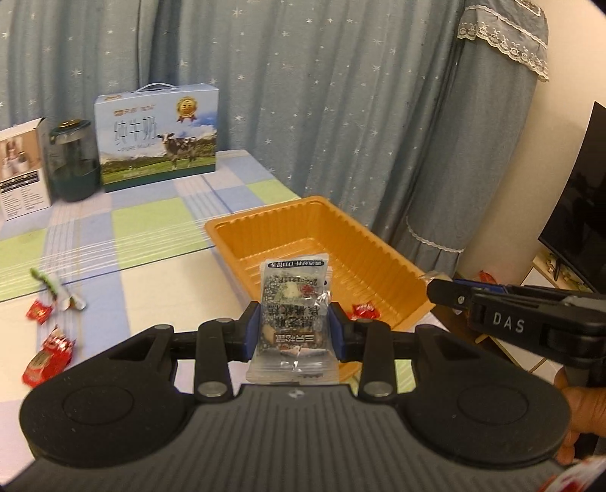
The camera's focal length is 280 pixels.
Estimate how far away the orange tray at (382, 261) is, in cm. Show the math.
Physical size ≈ 29.6 cm
Edge pixels: (205, 231), (420, 276)
Apparent size = √((420 - 205)² + (276 - 231)²) = 220 px
Distance from the camera = focal length · physical size / apparent size = 280 · 29.6 / 220 = 37.7 cm
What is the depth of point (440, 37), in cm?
91.6
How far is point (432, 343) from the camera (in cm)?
7.9
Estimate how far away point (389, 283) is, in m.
0.389
